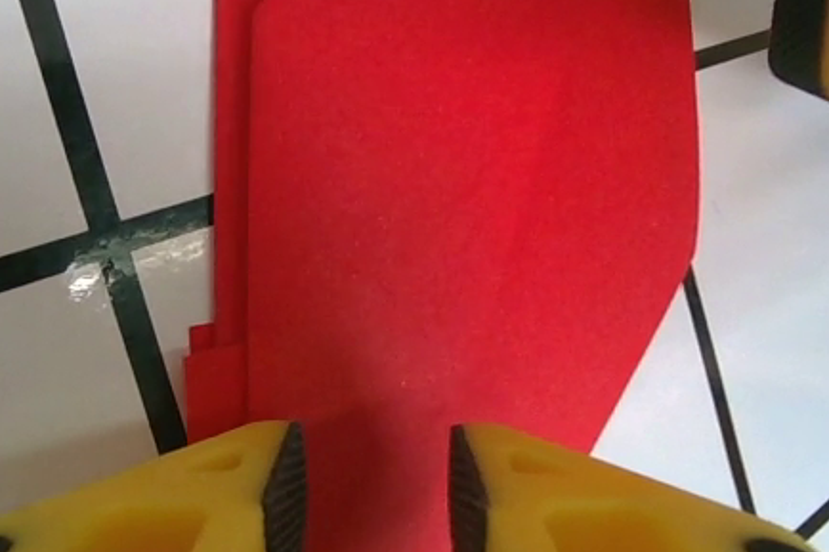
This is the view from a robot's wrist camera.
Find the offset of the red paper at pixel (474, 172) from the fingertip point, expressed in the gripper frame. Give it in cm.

1.5 centimeters to the right / 2.1 centimeters up / 3.7 centimeters forward.

